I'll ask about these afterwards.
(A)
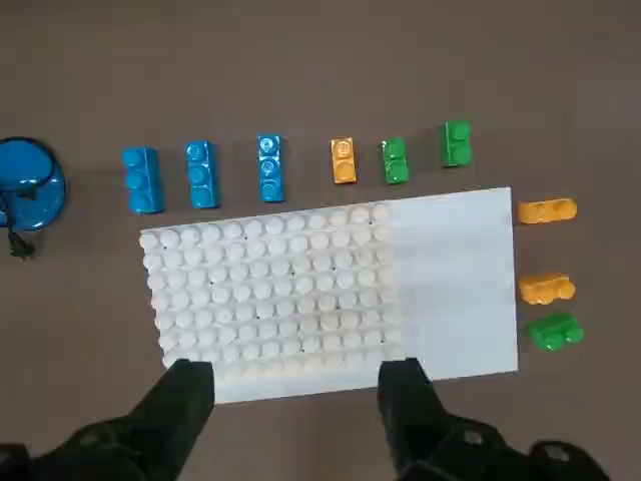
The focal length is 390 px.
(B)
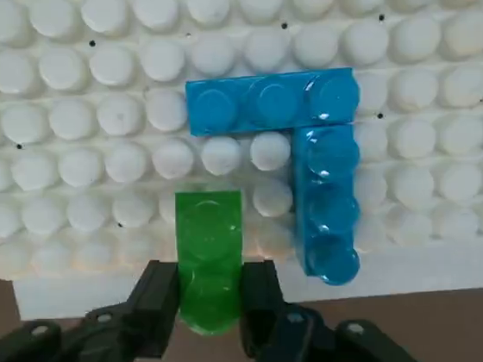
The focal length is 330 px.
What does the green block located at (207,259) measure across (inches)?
1.0
